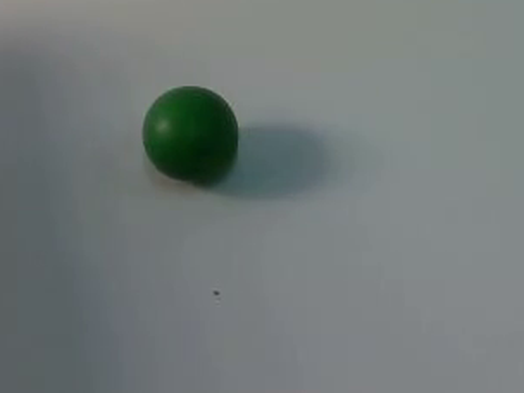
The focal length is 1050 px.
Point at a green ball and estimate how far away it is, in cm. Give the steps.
Position in the image: (190, 128)
Edges: (143, 136), (237, 136)
Span in the image = 237 − 143 = 94 px
Physical span ≈ 4.0 cm
Depth = focal length × physical span ÷ span in the image = 1050 × 4.0 ÷ 94 = 44.7 cm
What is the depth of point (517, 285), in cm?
44.1
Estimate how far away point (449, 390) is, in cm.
41.1
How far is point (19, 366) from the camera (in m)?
0.427
